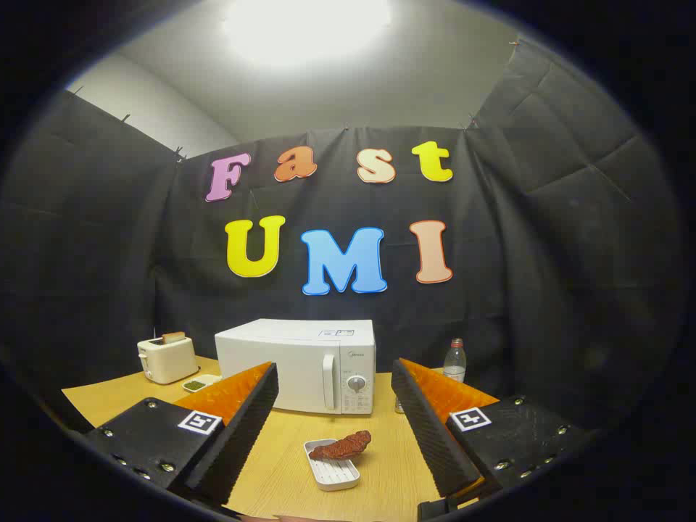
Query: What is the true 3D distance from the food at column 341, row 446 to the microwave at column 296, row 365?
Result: around 23.7 centimeters
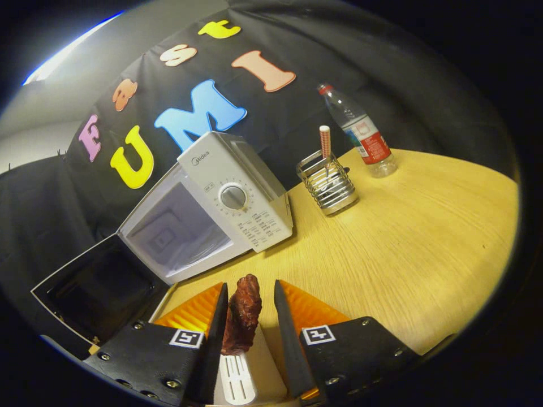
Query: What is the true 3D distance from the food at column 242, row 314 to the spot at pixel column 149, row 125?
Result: around 93.4 centimeters
